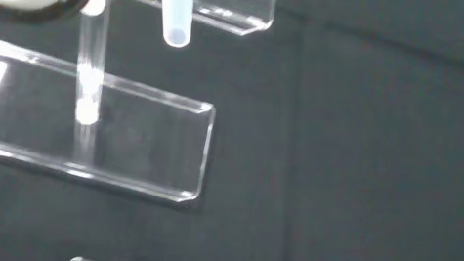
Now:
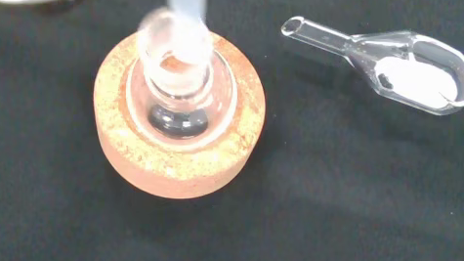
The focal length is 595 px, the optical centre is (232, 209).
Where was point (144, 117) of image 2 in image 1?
out of view
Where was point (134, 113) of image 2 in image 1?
out of view
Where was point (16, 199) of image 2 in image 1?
out of view
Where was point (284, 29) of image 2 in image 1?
out of view
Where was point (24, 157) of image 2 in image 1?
out of view
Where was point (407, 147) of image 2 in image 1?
out of view
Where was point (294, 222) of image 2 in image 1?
out of view
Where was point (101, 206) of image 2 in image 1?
out of view
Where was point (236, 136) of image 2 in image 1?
out of view
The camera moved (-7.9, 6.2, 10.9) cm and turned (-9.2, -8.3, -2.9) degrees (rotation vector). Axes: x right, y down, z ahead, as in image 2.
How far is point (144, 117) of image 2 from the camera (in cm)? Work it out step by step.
In image 1: out of view, so can't triangulate
Estimated depth ≈ 26.6 cm
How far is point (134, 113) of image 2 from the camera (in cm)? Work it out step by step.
In image 1: out of view, so can't triangulate
Estimated depth ≈ 26.5 cm
